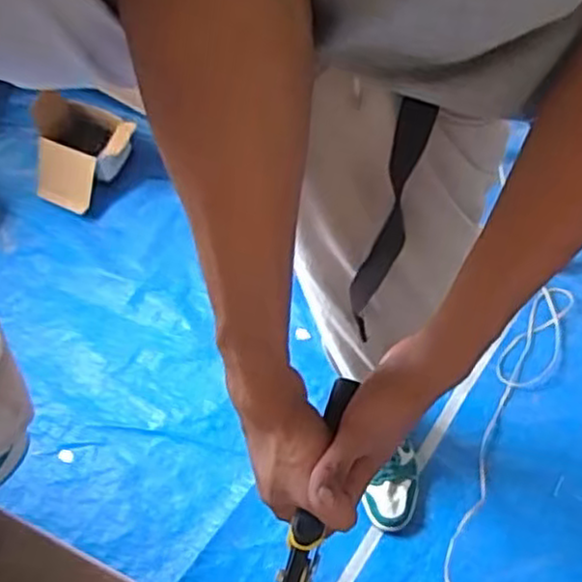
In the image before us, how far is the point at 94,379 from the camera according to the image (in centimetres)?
143.1

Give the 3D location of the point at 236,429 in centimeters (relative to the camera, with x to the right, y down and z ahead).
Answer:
(-9.9, 26.8, 132.5)

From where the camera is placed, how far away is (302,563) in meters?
0.450

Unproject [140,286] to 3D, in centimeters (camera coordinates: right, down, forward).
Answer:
(-30.1, 0.7, 152.1)

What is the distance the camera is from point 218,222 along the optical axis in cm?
37.9

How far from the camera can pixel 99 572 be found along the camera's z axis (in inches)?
21.41

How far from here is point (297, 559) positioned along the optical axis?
17.76 inches

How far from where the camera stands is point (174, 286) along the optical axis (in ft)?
4.940

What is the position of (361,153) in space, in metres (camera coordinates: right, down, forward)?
(0.048, -0.084, 0.496)

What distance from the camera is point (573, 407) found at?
135.3cm

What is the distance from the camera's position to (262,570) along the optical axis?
3.959 feet

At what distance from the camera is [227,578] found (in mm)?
1204

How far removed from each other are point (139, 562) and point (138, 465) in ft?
0.599

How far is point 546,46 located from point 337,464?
0.256m
